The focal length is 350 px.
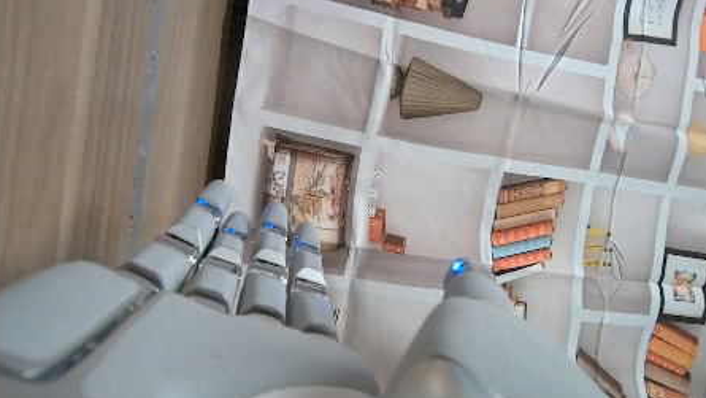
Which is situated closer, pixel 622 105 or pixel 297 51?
pixel 297 51

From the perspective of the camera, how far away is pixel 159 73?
26.3 cm

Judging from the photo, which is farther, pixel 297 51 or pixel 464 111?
pixel 464 111

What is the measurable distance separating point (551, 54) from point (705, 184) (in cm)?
33.3

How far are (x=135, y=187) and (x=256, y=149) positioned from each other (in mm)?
228

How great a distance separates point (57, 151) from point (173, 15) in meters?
0.169

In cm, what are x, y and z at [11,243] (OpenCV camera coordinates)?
(-13.5, 1.6, 12.8)

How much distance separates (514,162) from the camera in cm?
55.1

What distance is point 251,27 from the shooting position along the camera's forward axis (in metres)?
0.454

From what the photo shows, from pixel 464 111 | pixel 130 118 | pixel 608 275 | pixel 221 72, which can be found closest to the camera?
pixel 130 118

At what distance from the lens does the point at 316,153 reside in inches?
19.15

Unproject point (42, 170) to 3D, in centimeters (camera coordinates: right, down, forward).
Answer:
(-13.3, -1.1, 14.3)

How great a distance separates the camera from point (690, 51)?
60.9 cm

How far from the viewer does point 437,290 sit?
1.669 feet

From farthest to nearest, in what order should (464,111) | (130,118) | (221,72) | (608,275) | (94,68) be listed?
(608,275), (464,111), (221,72), (130,118), (94,68)

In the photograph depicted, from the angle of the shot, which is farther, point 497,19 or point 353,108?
point 497,19

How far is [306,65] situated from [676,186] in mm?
607

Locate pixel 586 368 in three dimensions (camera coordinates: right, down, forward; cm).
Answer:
(35.4, 24.1, 54.5)

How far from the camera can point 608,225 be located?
1.901 ft

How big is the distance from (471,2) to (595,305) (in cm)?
45.7

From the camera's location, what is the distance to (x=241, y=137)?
1.497 feet

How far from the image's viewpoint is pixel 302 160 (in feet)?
1.575

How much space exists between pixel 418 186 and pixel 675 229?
0.434 m
